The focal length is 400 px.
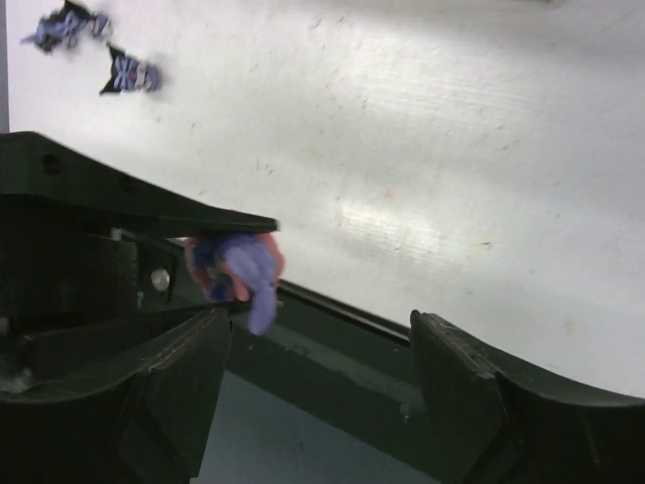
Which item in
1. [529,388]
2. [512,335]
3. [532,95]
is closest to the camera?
[529,388]

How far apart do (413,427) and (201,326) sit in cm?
38.2

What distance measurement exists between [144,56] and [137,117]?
71mm

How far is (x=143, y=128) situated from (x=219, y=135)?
0.376 feet

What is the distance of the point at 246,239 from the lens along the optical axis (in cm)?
20.4

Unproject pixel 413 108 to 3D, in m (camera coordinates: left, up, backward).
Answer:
(-0.085, 0.120, -0.359)

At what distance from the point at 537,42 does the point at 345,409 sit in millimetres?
407

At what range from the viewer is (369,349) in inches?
16.83

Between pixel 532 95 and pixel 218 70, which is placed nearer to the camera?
pixel 532 95

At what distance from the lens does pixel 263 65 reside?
0.41 metres

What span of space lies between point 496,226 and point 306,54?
0.797 ft

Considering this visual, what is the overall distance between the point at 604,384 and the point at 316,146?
1.119 feet

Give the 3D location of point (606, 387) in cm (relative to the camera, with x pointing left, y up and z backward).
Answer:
(-25.0, -12.8, -34.2)

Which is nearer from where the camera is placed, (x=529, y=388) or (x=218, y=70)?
(x=529, y=388)

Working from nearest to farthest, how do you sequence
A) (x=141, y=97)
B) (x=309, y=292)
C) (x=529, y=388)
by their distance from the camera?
(x=529, y=388) < (x=309, y=292) < (x=141, y=97)

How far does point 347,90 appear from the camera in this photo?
0.38 metres

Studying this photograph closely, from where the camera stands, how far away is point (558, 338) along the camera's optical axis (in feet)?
1.15

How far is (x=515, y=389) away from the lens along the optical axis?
65 mm

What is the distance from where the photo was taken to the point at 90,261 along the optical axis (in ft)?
0.57

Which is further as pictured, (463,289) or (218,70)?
(218,70)

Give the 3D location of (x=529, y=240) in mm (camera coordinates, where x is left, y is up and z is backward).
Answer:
(-182, 0, -343)

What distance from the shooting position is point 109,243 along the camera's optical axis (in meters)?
0.19

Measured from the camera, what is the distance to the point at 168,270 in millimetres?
510
